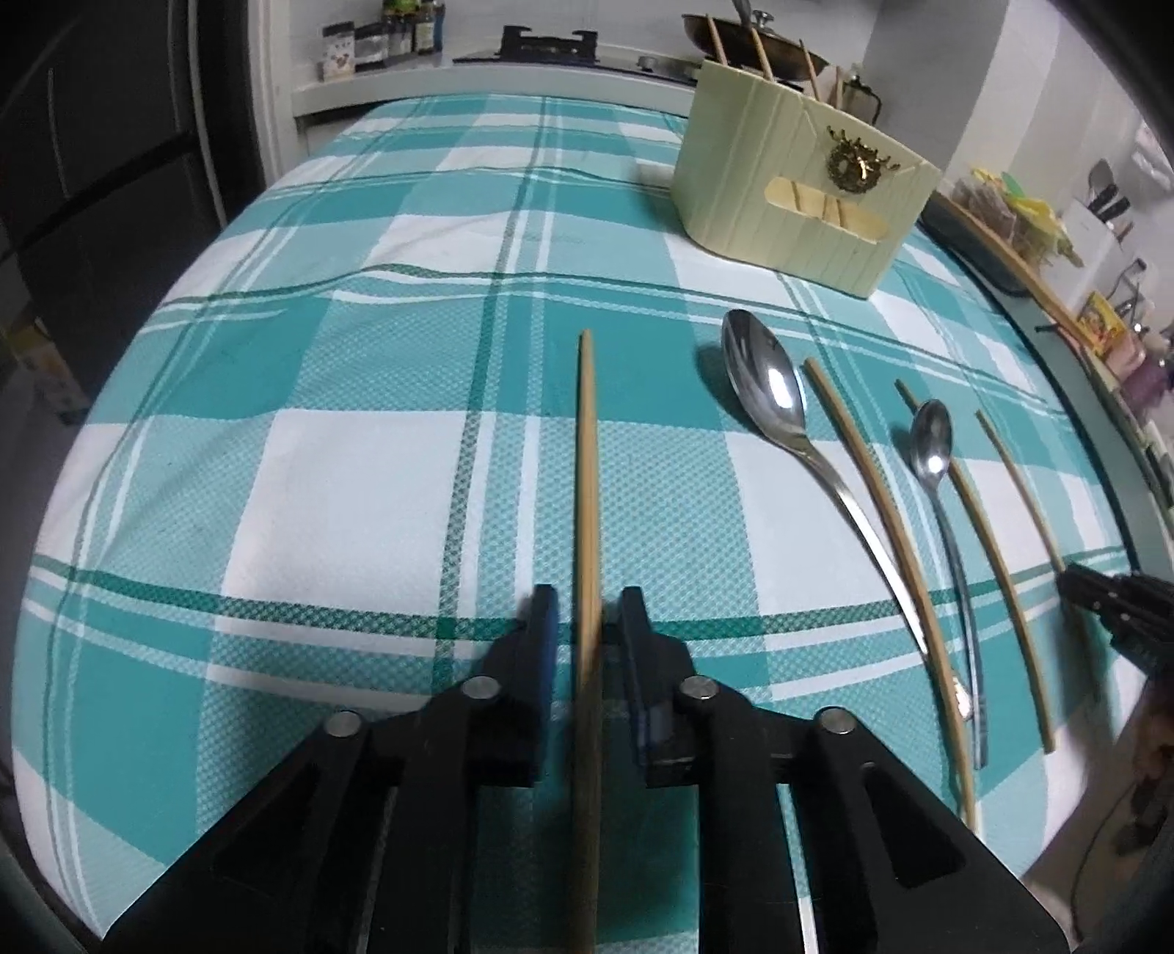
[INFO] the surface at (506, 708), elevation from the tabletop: 38 millimetres
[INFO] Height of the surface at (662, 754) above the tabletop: 48 millimetres
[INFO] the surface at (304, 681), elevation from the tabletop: 0 millimetres
